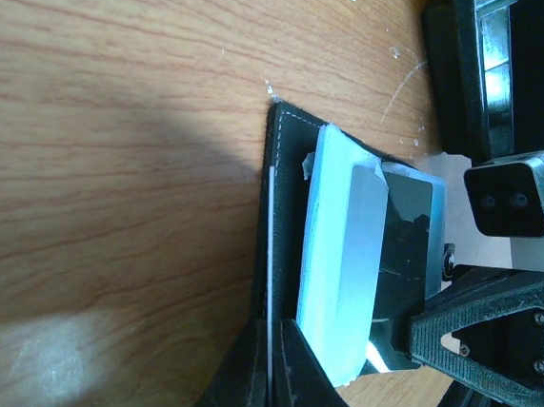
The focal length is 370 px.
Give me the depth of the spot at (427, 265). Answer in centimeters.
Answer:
It's 19.1 centimeters away.
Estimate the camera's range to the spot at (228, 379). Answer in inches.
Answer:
Estimated at 2.5 inches.
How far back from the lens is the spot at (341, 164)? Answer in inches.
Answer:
5.2 inches, roughly.
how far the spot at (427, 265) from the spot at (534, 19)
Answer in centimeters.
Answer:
Just about 25.1 centimeters.
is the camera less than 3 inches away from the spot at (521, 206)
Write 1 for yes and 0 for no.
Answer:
0
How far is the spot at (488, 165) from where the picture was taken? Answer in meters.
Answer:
Maybe 0.211 meters.
